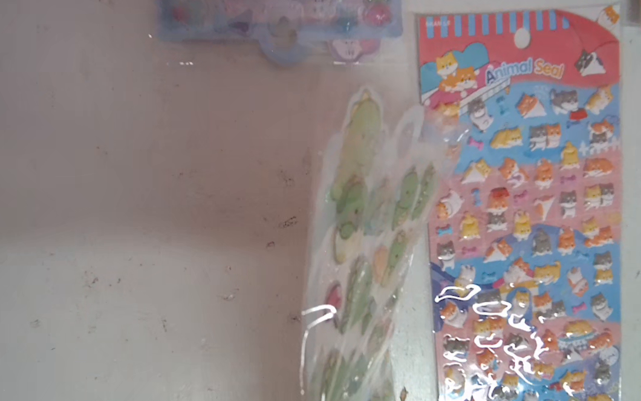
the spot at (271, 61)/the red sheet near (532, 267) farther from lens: the red sheet near (532, 267)
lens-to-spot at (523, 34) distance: 18.2 cm
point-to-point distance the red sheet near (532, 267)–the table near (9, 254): 22.0 cm
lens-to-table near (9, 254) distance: 14.9 cm
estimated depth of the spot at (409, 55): 17.3 cm
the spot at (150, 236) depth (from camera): 15.8 cm
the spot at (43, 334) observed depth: 15.3 cm
